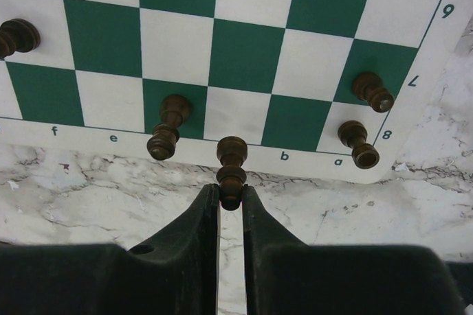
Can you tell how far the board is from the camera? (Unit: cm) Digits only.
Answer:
16.0
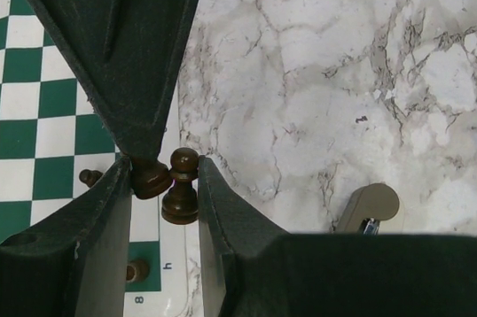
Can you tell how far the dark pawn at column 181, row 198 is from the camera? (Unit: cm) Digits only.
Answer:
14.3
